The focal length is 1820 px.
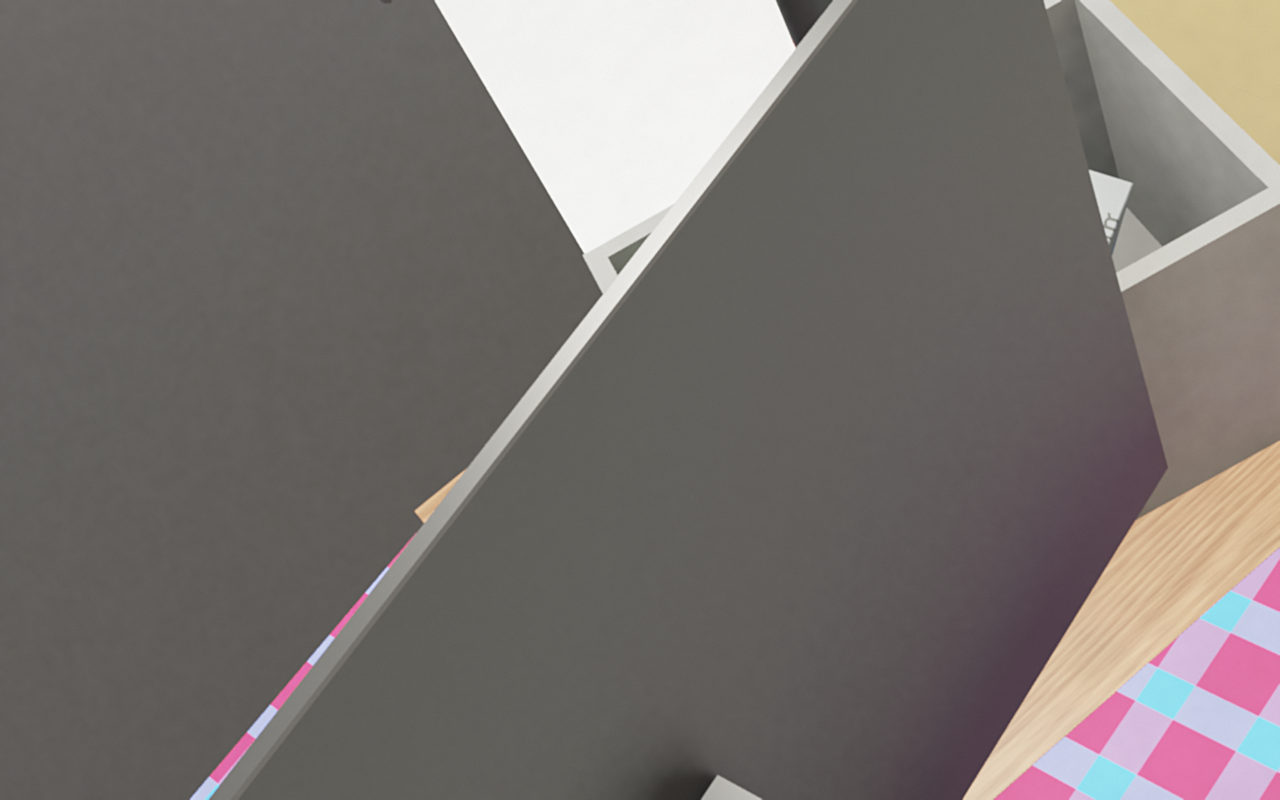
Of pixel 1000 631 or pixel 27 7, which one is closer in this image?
pixel 1000 631

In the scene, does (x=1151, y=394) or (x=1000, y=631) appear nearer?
(x=1000, y=631)

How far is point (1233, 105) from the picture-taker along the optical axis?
4.648 ft

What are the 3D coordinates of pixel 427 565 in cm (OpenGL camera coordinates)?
(-5.6, -4.4, -48.0)

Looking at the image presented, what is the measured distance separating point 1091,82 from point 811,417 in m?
0.472

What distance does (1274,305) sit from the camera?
0.864 meters

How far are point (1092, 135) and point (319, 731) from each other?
0.686 meters

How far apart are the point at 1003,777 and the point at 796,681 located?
28.3cm

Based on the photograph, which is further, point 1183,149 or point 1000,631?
point 1183,149

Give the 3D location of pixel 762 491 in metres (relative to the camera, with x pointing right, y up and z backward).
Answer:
(0.040, -0.030, -0.590)

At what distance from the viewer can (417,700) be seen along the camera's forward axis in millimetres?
493

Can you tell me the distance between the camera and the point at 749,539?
1.946ft

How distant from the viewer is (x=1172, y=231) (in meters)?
1.004

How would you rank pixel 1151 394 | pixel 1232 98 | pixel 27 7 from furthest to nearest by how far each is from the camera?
1. pixel 1232 98
2. pixel 27 7
3. pixel 1151 394

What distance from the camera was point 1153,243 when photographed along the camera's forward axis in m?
1.043

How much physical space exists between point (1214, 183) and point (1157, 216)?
12.4cm

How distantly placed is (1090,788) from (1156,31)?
740mm

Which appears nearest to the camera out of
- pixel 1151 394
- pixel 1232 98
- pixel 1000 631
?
pixel 1000 631

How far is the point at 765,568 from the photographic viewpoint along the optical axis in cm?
60.6

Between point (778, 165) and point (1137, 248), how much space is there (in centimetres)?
55.9

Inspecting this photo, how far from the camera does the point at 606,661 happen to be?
554mm

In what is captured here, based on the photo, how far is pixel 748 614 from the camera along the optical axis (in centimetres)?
60.6

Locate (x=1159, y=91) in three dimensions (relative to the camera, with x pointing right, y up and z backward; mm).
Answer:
(256, 152, -897)
